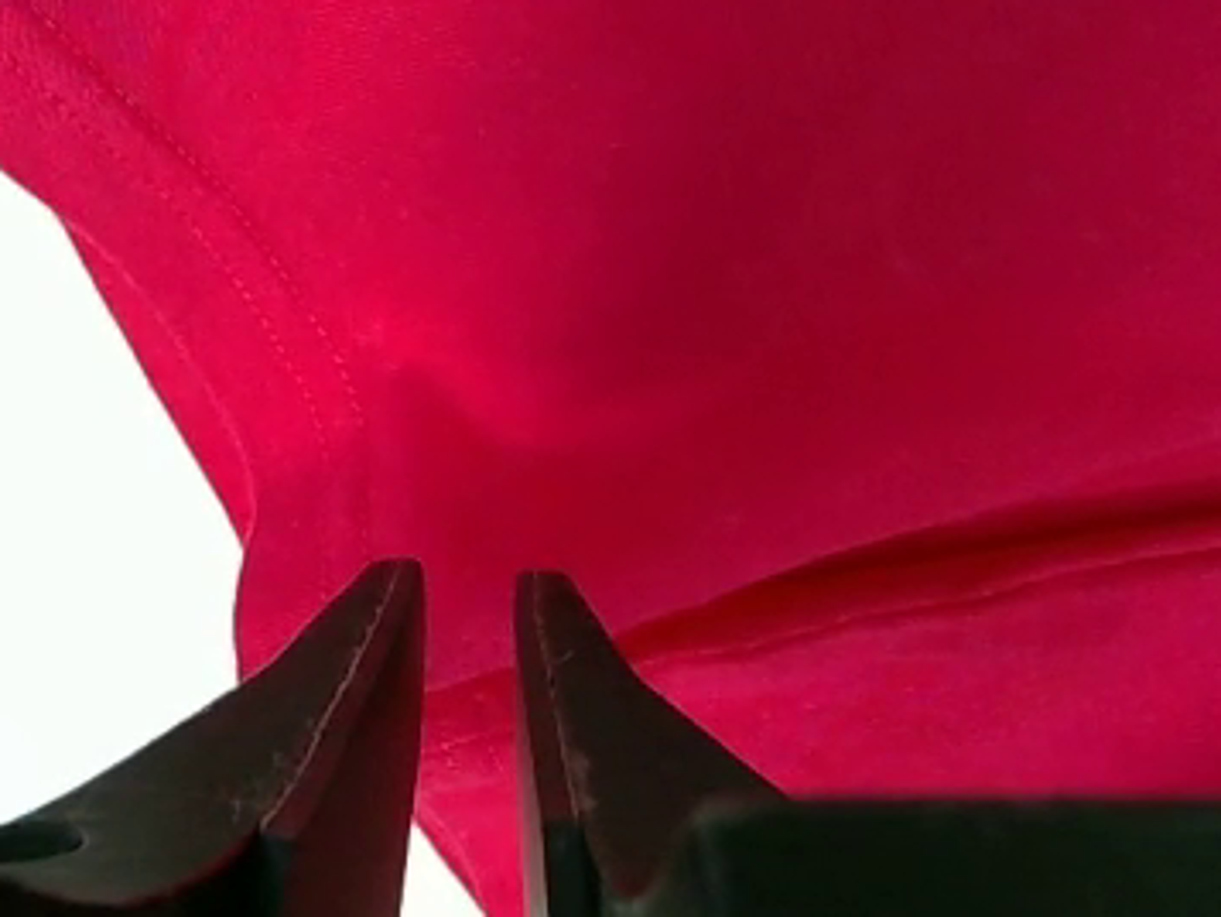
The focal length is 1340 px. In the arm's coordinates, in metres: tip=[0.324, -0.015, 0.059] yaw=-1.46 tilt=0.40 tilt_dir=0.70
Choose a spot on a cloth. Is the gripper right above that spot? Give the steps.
Cloth: at (908, 141)
Spot straight below the gripper: (535, 437)
Gap right in the picture ≈ 0.042 m
Gap up in the picture ≈ 0.045 m
Picture right, in the arm's axes = (cos(yaw), sin(yaw)) = (cos(-1.46), sin(-1.46)) = (0.111, -0.994)
Picture up, in the arm's axes = (-sin(yaw), cos(yaw)) = (0.994, 0.111)
Move = gap right * picture right + gap up * picture up = 0.042 * (0.111, -0.994) + 0.045 * (0.994, 0.111) = (0.049, -0.037) m
Target = tip + move = (0.324, -0.015) + (0.049, -0.037) = (0.373, -0.052) m
Length of the move = sqrt(0.049^2 + (-0.037)^2) = 0.061 m
Lined up (within 0.02 m)? 0.061 >= 0.02, so no
